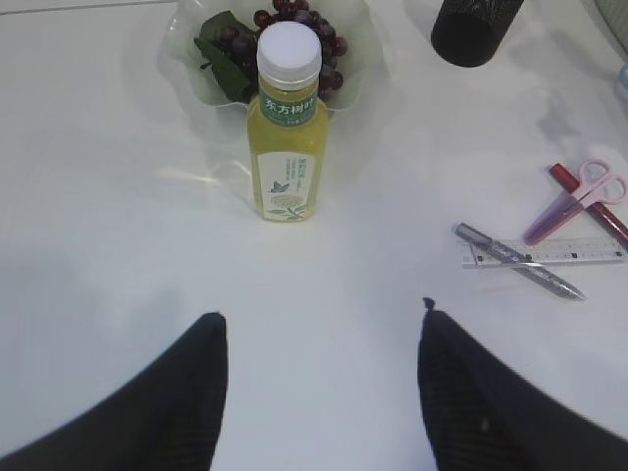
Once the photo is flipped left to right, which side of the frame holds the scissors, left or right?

left

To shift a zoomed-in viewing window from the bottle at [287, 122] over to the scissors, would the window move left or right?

right

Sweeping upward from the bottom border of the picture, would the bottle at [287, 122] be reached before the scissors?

no

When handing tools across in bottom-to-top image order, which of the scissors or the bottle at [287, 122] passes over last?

the bottle

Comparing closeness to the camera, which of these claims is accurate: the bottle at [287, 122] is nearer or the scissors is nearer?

the bottle is nearer

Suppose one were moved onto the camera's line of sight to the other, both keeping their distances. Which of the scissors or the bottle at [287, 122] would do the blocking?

the bottle

